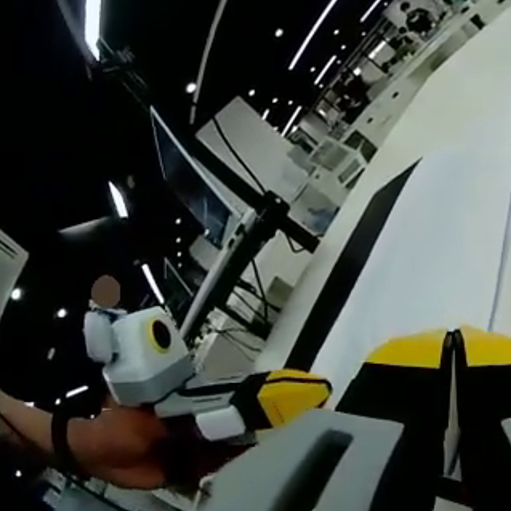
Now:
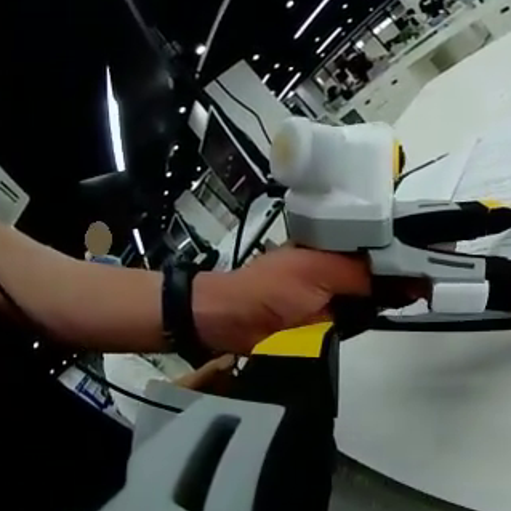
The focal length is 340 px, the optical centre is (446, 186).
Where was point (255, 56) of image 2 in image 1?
[251, 92]
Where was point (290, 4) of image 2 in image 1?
[279, 32]
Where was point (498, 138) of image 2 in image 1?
out of view
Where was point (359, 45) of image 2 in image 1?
[356, 72]
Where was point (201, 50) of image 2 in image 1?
[191, 88]
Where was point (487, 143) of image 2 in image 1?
out of view
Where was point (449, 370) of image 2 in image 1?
out of view
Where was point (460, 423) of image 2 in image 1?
out of view
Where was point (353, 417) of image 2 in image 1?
out of view
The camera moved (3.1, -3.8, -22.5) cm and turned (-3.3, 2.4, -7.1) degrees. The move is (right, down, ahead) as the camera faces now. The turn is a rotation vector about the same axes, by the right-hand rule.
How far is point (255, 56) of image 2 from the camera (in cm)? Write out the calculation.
Match in image 1: (251, 92)
Lens distortion: too large to triangulate
Depth ≈ 466.8 cm
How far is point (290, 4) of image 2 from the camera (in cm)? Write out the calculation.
Match in image 1: (279, 32)
Lens distortion: too large to triangulate
Depth ≈ 423.5 cm
